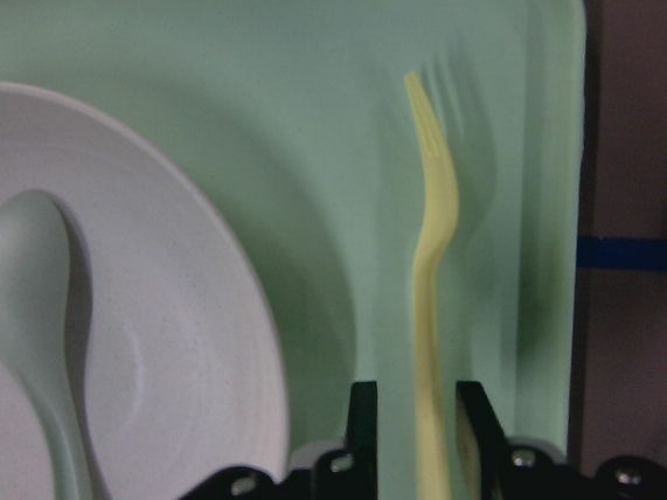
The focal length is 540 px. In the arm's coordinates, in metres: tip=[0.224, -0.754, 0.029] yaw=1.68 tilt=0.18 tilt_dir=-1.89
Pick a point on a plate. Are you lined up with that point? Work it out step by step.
Plate: pixel (175, 365)
Going straight down, the gripper lands at: (422, 394)
Error right in the picture: about -0.087 m
Error up in the picture: about 0.007 m
Picture right, in the arm's axes = (cos(yaw), sin(yaw)) = (cos(1.68), sin(1.68)) = (-0.109, 0.994)
Picture up, in the arm's axes = (-sin(yaw), cos(yaw)) = (-0.994, -0.109)
Move = error right * picture right + error up * picture up = -0.087 * (-0.109, 0.994) + 0.007 * (-0.994, -0.109) = (0.003, -0.087) m
Goal = tip + move = (0.224, -0.754) + (0.003, -0.087) = (0.227, -0.841) m
Distance to move = sqrt(0.003^2 + (-0.087)^2) = 0.087 m
Lined up (within 0.02 m)? 0.087 >= 0.02, so no
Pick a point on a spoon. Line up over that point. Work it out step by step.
Spoon: pixel (35, 254)
Going straight down, the gripper lands at: (422, 394)
Error right in the picture: about -0.126 m
Error up in the picture: about 0.049 m
Picture right, in the arm's axes = (cos(yaw), sin(yaw)) = (cos(1.68), sin(1.68)) = (-0.109, 0.994)
Picture up, in the arm's axes = (-sin(yaw), cos(yaw)) = (-0.994, -0.109)
Move = error right * picture right + error up * picture up = -0.126 * (-0.109, 0.994) + 0.049 * (-0.994, -0.109) = (-0.035, -0.131) m
Goal = tip + move = (0.224, -0.754) + (-0.035, -0.131) = (0.189, -0.885) m
Distance to move = sqrt((-0.035)^2 + (-0.131)^2) = 0.136 m
Lined up already (within 0.02 m)? 0.136 >= 0.02, so no
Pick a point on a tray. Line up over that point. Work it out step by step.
Tray: pixel (258, 56)
Going straight down, the gripper lands at: (422, 394)
Error right in the picture: about -0.052 m
Error up in the picture: about 0.113 m
Picture right, in the arm's axes = (cos(yaw), sin(yaw)) = (cos(1.68), sin(1.68)) = (-0.109, 0.994)
Picture up, in the arm's axes = (-sin(yaw), cos(yaw)) = (-0.994, -0.109)
Move = error right * picture right + error up * picture up = -0.052 * (-0.109, 0.994) + 0.113 * (-0.994, -0.109) = (-0.107, -0.064) m
Goal = tip + move = (0.224, -0.754) + (-0.107, -0.064) = (0.117, -0.818) m
Distance to move = sqrt((-0.107)^2 + (-0.064)^2) = 0.125 m
Lined up already (within 0.02 m)? 0.125 >= 0.02, so no
